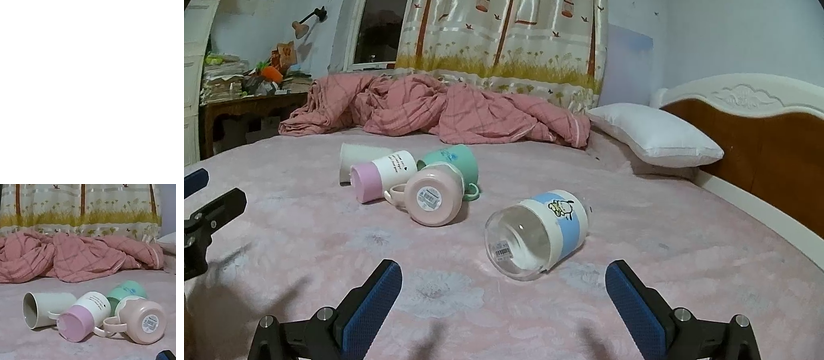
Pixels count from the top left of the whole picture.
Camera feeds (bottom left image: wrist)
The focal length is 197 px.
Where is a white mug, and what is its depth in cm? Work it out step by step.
Location: (45, 311)
Opposite edges: (49, 292), (49, 325)
Span in the image = 325 − 292 = 33 px
True span ≈ 7.1 cm
Distance from the camera = focal length × true span / span in the image = 197 × 7.1 / 33 = 42.4 cm
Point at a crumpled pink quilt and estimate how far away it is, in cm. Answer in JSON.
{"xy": [34, 260], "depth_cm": 100.3}
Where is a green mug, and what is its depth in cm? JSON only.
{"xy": [128, 291], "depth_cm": 42.3}
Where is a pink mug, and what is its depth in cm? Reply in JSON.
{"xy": [142, 320], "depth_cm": 31.9}
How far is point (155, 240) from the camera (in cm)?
127.6
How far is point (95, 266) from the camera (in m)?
1.049
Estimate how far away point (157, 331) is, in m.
0.325
